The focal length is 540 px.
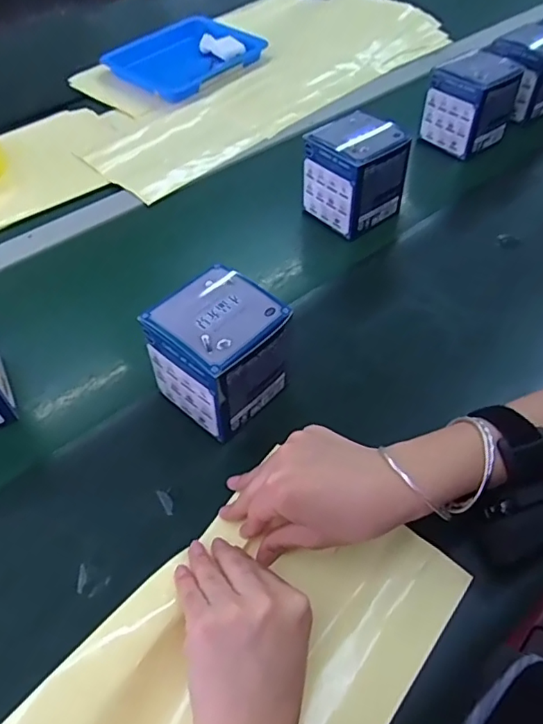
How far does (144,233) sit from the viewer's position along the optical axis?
0.682 metres

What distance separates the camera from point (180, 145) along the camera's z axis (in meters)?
0.734

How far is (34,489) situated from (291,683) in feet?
0.816

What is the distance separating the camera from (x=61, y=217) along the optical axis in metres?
0.627

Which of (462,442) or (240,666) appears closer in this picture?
(240,666)

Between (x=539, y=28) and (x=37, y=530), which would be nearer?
(x=37, y=530)

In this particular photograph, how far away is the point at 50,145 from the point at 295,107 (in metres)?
0.348

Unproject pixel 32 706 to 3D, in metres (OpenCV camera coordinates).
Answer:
(-0.131, 0.189, 0.297)

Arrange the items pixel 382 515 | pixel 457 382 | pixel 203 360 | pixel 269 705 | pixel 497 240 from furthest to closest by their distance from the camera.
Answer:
1. pixel 497 240
2. pixel 457 382
3. pixel 203 360
4. pixel 382 515
5. pixel 269 705

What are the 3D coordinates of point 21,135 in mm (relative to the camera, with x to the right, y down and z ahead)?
(-323, -292, 698)

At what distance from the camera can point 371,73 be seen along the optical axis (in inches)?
34.22

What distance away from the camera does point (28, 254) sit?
23.70 inches

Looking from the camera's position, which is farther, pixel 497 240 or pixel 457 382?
pixel 497 240

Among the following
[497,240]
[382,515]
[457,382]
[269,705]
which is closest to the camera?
[269,705]

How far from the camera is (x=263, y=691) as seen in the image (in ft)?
0.894

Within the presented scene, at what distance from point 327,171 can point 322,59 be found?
69.7 cm

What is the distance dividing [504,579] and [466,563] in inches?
0.99

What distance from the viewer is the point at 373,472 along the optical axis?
0.325 meters

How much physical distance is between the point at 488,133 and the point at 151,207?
432 millimetres

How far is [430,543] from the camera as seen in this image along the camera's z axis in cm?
37.2

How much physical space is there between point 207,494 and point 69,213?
15.60 inches

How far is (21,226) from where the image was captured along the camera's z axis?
2.047ft

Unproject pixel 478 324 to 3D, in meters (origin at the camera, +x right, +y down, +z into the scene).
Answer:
(0.193, -0.035, 0.506)
